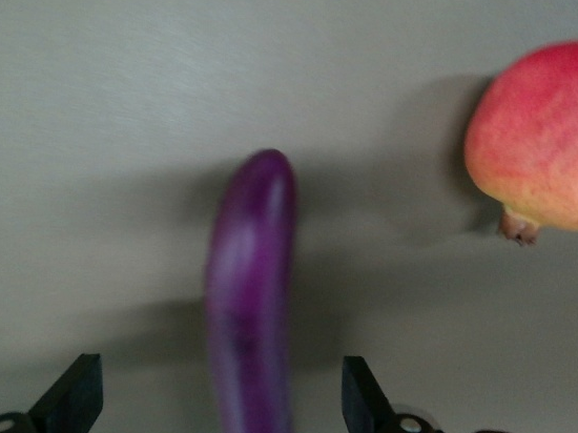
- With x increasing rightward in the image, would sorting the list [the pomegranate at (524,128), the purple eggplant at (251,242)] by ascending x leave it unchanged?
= no
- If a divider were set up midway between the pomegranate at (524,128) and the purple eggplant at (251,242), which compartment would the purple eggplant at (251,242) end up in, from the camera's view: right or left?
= left
